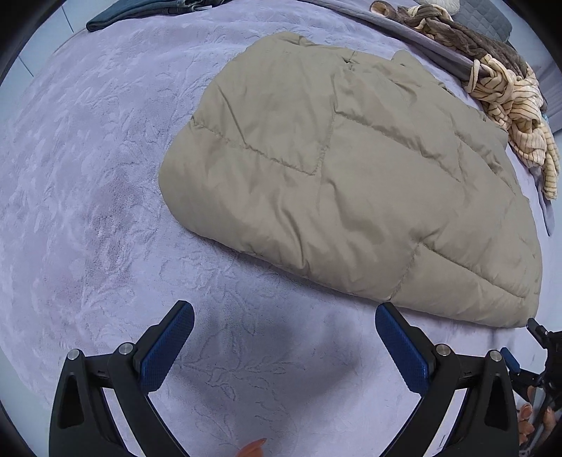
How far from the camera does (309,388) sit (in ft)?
0.508

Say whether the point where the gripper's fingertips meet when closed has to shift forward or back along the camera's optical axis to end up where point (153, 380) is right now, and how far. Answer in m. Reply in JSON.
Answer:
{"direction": "back", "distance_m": 0.073}

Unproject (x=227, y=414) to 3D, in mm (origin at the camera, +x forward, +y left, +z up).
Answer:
(138, 49, -154)

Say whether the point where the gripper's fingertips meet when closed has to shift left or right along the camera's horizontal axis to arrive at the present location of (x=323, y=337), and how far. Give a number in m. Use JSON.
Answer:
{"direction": "right", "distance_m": 0.034}

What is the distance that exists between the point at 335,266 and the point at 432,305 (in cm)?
9.8

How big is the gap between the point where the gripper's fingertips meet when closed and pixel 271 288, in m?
0.038

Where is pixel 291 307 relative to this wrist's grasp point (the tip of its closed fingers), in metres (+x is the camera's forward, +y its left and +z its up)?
(0.035, -0.007, -0.019)

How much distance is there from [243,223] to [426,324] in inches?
8.19

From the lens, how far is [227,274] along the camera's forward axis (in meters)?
0.164

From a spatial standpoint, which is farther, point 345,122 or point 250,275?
point 250,275

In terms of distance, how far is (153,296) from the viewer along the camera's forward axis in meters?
0.150

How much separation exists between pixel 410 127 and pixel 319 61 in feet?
0.321

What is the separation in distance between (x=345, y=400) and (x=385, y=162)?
0.207 meters

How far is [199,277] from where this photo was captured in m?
0.159

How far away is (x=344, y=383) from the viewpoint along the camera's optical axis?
0.522ft

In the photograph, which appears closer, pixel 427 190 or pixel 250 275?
pixel 427 190

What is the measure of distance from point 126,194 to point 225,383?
7.34 inches

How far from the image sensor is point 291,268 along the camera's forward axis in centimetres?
14.4

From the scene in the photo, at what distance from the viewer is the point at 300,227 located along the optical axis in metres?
0.133

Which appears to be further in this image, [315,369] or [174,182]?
[315,369]

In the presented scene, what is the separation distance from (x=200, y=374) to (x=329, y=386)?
11.3 cm

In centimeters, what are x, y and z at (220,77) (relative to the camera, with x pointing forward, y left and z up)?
(15.0, 5.7, 14.7)

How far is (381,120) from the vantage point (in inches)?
5.32

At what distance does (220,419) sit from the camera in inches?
5.34

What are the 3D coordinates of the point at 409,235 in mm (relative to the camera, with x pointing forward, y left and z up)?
(127, -84, 2)
